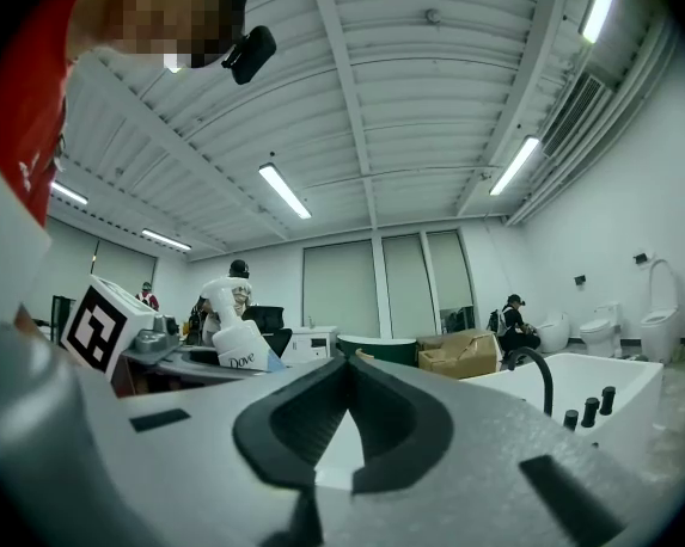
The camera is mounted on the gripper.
depth of pixel 384,265
[m] 3.53 metres.
depth of pixel 269,112
[m] 1.37 metres.
depth of pixel 483,209
[m] 2.96 metres.
depth of pixel 208,241
[m] 3.86 metres.
depth of pixel 439,344
[m] 2.25 metres.
depth of pixel 227,170
[m] 2.02 metres.
